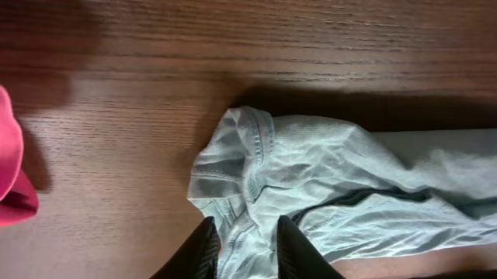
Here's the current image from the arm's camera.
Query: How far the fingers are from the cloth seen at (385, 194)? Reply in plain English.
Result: That's about 10.6 centimeters.
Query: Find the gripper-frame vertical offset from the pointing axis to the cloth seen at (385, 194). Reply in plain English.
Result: Shift 2.7 centimeters down.
